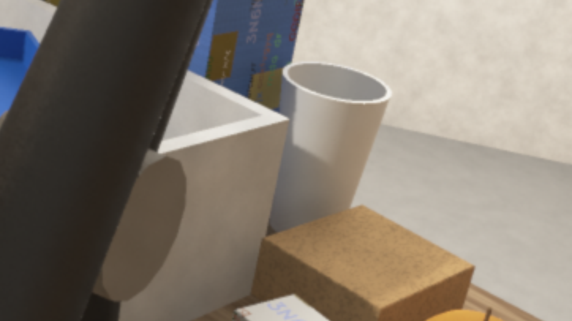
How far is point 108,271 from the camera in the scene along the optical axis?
370 millimetres

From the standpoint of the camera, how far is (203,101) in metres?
0.659

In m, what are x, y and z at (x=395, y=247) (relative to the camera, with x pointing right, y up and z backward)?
(0.070, -0.055, -0.683)

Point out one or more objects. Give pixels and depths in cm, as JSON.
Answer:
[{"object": "cup", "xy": [324, 139], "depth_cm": 71.7}]

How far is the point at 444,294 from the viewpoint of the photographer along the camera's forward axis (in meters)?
0.665

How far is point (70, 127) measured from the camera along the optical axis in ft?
1.001

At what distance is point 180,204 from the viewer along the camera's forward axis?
1.338 feet

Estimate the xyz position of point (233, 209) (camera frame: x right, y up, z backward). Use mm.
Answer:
(-31, -29, -624)

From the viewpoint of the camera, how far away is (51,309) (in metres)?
0.286

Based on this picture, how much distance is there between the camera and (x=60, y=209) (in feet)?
0.968

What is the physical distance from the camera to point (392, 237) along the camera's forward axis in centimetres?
69.5
